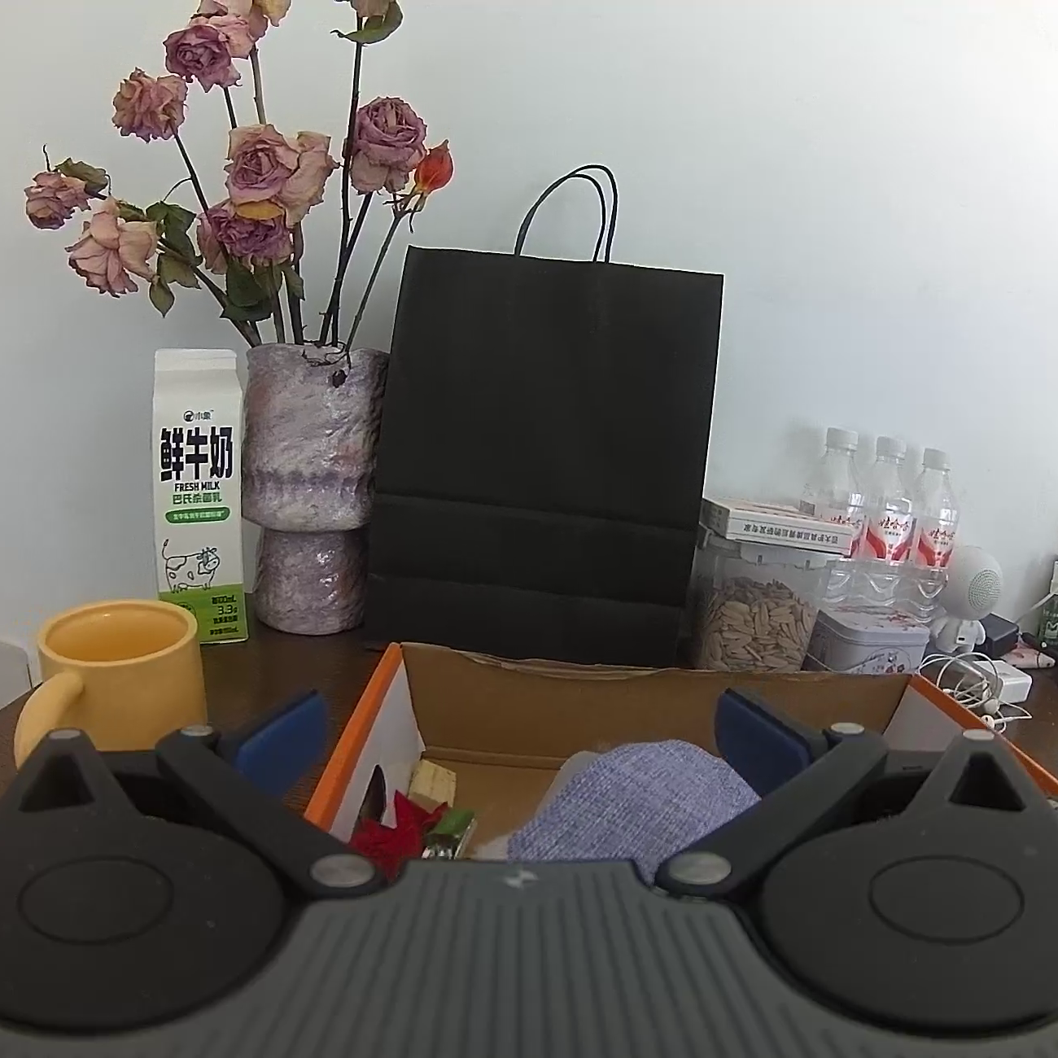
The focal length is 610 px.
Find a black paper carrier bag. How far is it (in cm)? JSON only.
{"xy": [541, 453], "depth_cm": 45.7}
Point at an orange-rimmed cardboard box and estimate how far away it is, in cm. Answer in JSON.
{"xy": [500, 721], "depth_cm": 33.0}
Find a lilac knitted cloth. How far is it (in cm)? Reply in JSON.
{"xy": [645, 798], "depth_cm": 16.6}
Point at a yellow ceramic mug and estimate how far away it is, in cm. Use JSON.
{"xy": [120, 666], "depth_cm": 23.6}
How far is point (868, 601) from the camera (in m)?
0.527
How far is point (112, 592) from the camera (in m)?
0.604
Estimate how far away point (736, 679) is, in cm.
32.7
